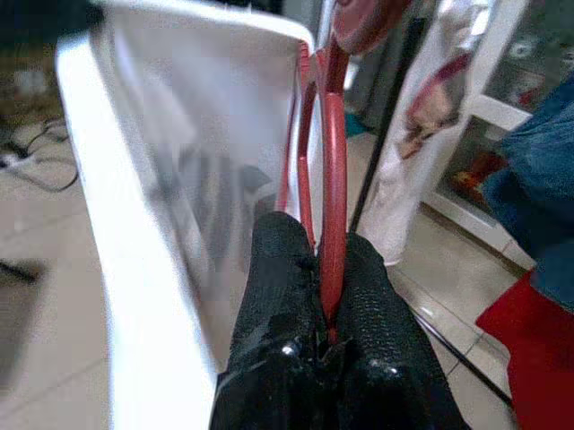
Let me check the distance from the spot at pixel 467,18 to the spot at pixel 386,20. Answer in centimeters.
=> Approximately 52.0 centimeters.
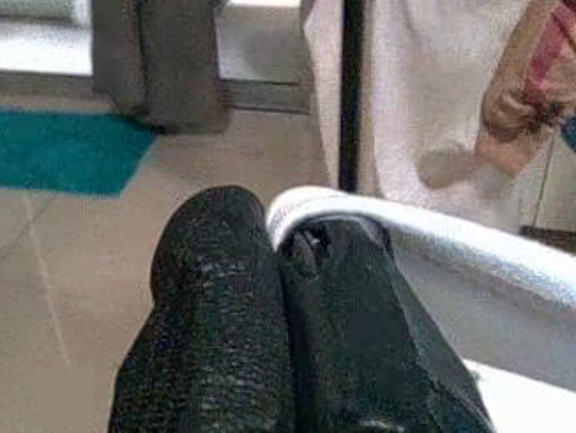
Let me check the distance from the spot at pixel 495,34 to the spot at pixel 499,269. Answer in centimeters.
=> Approximately 54.3 centimeters.
